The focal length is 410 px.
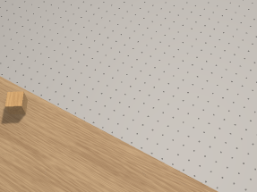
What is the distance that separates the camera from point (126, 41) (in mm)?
1450

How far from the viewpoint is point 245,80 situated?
1351 mm

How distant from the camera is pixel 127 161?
1.703 feet

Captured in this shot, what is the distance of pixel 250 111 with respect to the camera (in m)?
1.295

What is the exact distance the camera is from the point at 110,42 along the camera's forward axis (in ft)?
4.761

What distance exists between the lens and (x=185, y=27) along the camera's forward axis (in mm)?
1472
